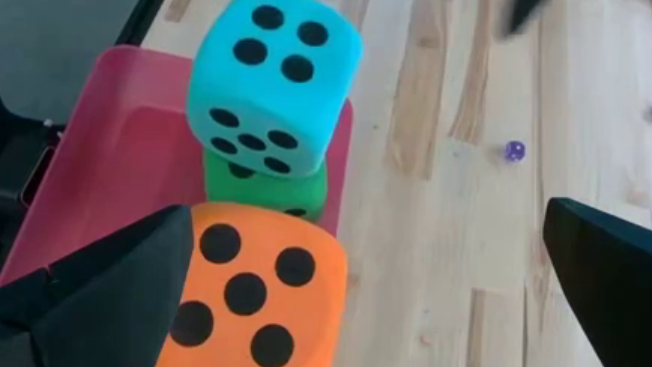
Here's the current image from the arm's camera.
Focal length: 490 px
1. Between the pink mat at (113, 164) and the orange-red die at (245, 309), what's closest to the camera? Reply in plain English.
The nearer to the camera, of the pink mat at (113, 164) and the orange-red die at (245, 309), is the orange-red die.
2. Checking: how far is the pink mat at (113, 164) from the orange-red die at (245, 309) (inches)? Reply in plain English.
The pink mat at (113, 164) and the orange-red die at (245, 309) are 8.9 in apart.
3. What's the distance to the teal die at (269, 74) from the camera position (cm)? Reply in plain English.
From the viewpoint of this photo, the teal die at (269, 74) is 24.2 cm away.
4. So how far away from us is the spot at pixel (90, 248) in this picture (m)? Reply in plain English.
Looking through the camera, the spot at pixel (90, 248) is about 0.083 m away.
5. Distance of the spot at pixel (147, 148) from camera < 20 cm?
no
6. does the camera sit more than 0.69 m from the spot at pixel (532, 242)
no
